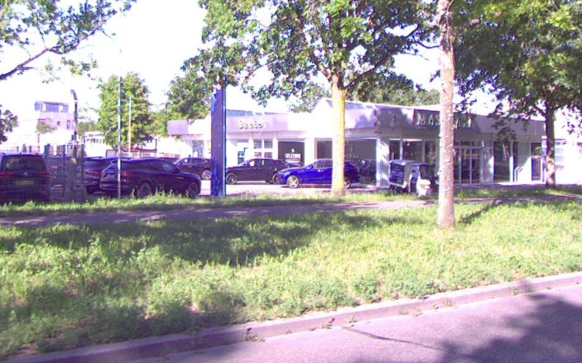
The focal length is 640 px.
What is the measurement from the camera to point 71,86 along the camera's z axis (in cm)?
1903

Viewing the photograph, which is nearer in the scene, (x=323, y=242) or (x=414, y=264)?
(x=414, y=264)

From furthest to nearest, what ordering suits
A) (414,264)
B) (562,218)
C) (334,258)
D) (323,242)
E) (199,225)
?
(562,218), (199,225), (323,242), (334,258), (414,264)

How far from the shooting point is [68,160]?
64.9 ft

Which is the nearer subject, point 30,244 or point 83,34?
point 30,244

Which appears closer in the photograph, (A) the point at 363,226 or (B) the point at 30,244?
(B) the point at 30,244

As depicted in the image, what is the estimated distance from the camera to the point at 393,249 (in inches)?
355

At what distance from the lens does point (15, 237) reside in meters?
9.15

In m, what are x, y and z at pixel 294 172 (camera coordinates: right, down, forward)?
(0.15, -0.56, 38.66)

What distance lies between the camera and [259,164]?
41409mm

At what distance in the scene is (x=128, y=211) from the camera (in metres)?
13.5

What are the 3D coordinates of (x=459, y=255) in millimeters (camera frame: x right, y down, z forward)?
(2138, 907, 8839)

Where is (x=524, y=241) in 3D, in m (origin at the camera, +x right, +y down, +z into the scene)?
(3.53, 0.86, 10.62)

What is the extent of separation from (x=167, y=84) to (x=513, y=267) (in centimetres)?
6212

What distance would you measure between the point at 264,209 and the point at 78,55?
248 inches

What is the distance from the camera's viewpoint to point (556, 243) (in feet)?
32.9

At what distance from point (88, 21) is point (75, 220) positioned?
7.61 m

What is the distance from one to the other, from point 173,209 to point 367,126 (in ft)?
91.0

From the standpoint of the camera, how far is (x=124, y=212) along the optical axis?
42.7ft

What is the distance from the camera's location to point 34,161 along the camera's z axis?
18.4m

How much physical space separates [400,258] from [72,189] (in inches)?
543

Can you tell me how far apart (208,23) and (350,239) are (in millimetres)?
12223

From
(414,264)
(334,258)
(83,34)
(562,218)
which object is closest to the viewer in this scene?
(414,264)
